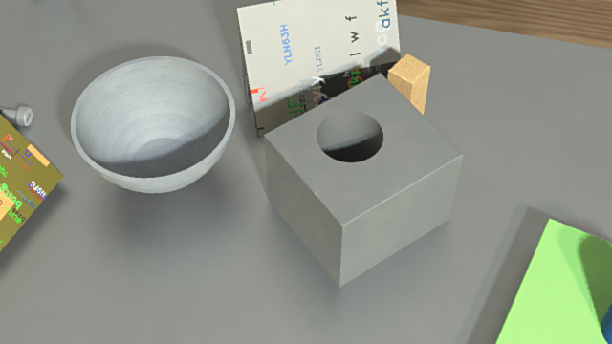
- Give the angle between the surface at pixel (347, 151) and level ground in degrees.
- ~90 deg.
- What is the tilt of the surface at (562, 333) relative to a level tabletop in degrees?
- ~0 deg.
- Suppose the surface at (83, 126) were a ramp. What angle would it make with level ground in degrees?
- ~71 deg.
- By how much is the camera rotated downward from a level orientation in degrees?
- ~53 deg.
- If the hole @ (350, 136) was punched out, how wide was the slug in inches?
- ~1.3 inches.
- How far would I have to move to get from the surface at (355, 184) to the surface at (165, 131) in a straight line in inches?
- ~5.5 inches.
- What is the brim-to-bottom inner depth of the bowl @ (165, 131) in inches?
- ~1.6 inches.
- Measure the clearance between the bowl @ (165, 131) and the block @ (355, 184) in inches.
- ~0.8 inches.
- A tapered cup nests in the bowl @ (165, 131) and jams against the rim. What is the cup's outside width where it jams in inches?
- ~3.3 inches.
